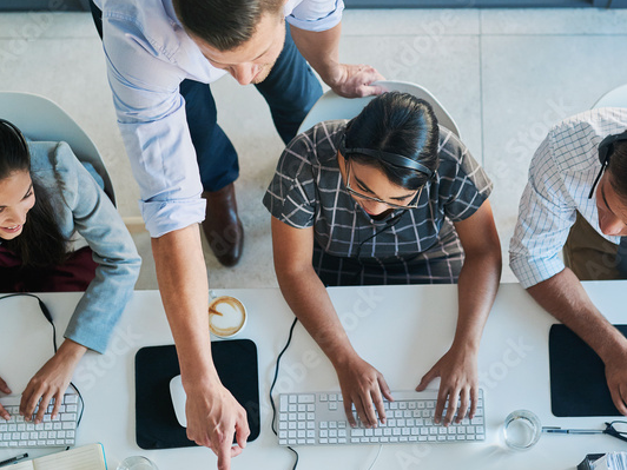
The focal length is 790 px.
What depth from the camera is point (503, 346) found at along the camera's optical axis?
67.8 inches

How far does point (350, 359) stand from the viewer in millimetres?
1702

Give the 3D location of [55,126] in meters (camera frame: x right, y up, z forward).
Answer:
(-0.61, 0.26, 1.90)

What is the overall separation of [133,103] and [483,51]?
1712 millimetres

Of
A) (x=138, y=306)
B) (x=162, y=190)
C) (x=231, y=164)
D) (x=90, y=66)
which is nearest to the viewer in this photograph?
(x=162, y=190)

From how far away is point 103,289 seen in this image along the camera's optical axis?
1793 mm

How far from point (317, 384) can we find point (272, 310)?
0.64 ft

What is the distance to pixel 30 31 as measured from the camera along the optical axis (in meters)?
2.98

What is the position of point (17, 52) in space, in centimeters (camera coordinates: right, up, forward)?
(-109, 67, 295)

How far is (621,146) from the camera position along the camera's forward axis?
1.50m

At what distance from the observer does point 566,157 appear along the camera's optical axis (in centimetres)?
167

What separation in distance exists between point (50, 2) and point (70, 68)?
280 millimetres

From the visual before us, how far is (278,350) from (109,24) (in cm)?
78

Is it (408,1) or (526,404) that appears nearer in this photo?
(526,404)

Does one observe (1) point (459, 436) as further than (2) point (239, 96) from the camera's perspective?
No

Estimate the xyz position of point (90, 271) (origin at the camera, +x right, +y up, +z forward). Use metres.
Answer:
(-0.58, -0.09, 2.09)

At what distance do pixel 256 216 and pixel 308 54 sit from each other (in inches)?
33.1

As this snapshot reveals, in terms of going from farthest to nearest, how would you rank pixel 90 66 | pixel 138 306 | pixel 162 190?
pixel 90 66, pixel 138 306, pixel 162 190

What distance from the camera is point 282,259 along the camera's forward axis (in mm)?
1788

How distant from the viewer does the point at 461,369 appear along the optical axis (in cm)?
167

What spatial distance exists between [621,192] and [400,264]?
672mm

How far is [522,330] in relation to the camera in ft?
5.69
